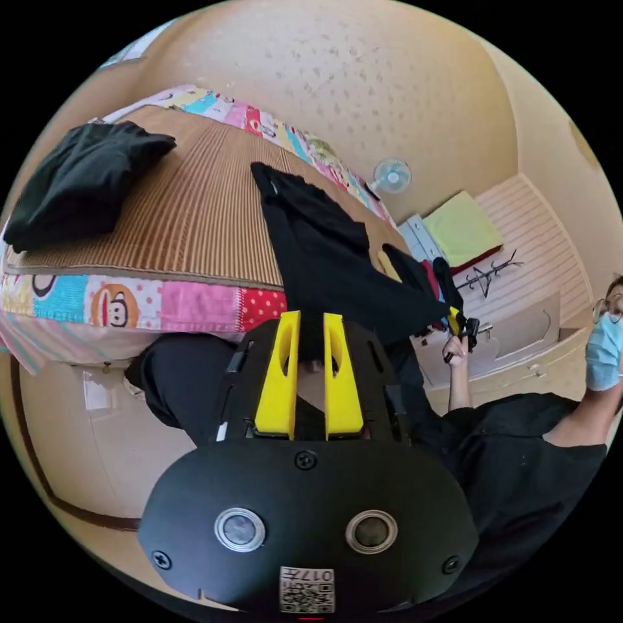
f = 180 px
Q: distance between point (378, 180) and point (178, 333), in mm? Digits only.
2176
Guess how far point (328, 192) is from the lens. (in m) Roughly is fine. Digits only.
0.84
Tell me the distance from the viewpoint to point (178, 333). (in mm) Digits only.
253
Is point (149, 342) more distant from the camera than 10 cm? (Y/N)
Y
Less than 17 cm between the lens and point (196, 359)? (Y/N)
N
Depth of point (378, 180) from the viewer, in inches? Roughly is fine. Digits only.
61
